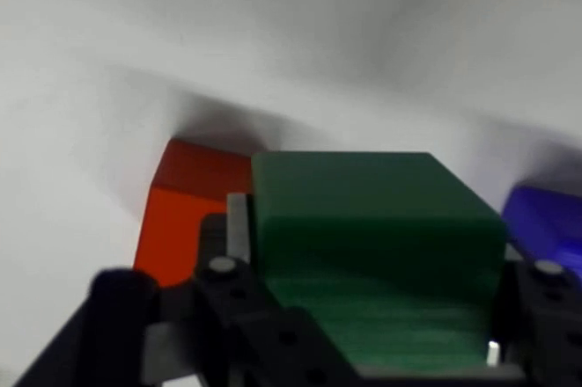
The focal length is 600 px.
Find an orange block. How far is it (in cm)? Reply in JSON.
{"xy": [203, 173], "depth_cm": 23.9}
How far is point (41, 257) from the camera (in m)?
0.290
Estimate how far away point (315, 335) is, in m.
0.095
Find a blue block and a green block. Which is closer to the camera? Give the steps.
Blue block: pixel (575, 230), depth ≈ 23.0 cm
Green block: pixel (379, 235), depth ≈ 12.9 cm
Depths: 12.9 < 23.0
Closer: green block
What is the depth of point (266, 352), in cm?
9.1
